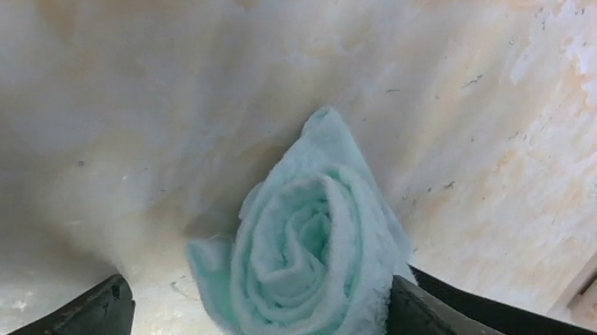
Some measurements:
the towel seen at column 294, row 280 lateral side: Right.
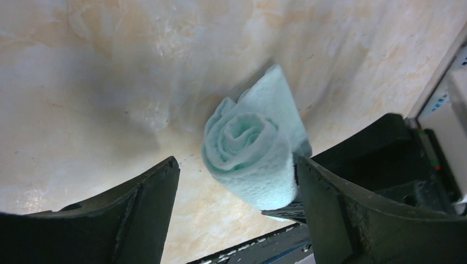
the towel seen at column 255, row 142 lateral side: Right.
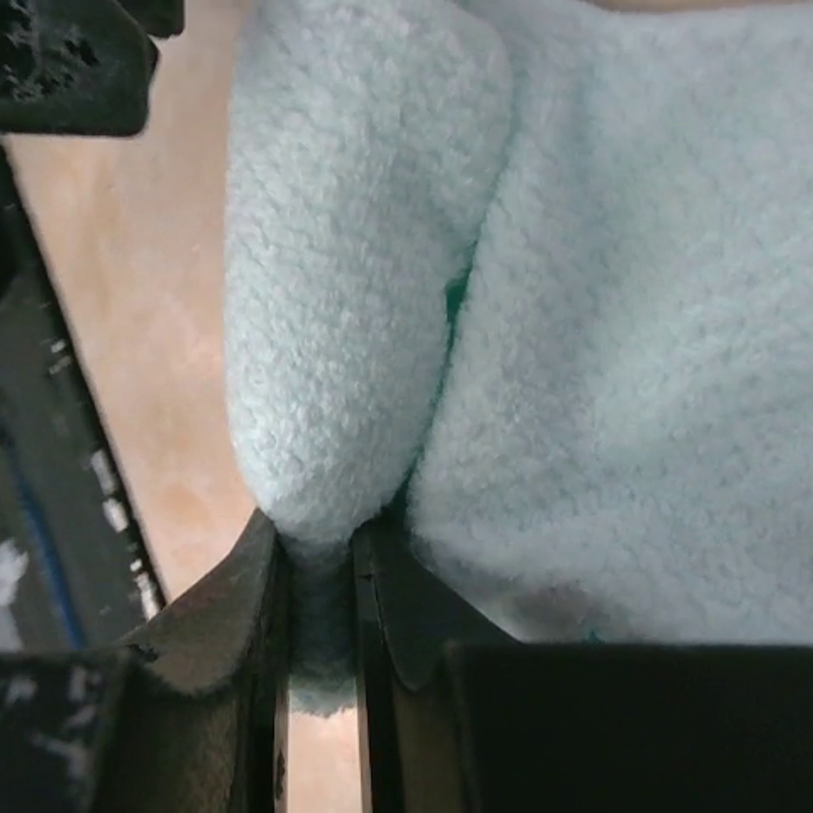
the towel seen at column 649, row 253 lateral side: Right.
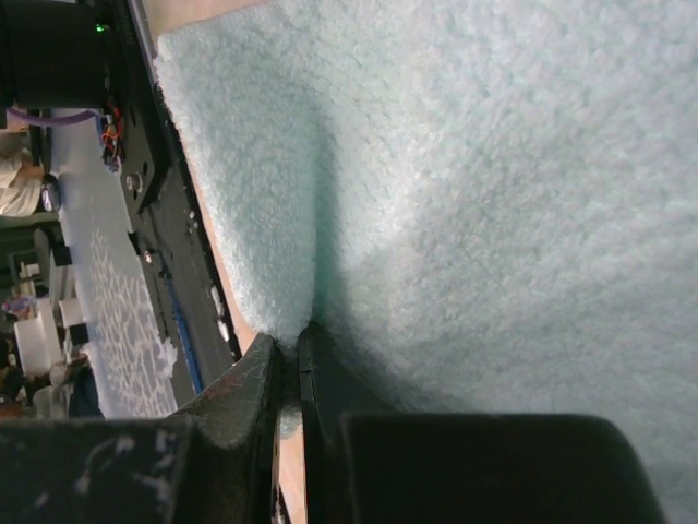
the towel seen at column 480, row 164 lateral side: Right.
